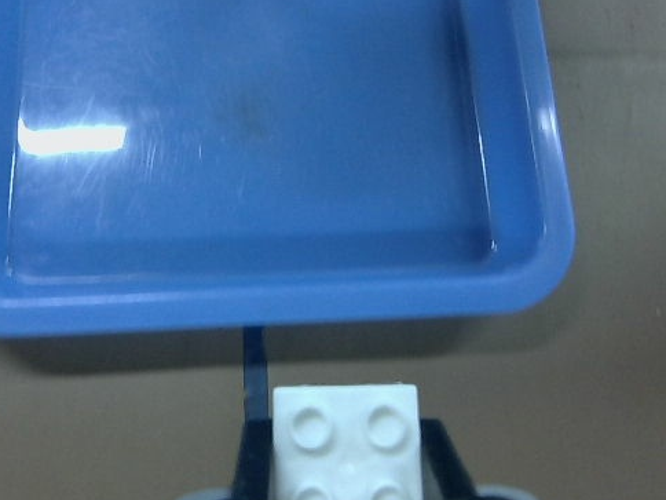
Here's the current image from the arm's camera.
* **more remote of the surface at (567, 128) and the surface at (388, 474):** the surface at (567, 128)
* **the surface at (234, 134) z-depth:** 29 centimetres
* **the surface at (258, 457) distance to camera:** 14 centimetres
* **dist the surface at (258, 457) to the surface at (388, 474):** 3 centimetres
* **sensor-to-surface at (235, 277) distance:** 28 centimetres
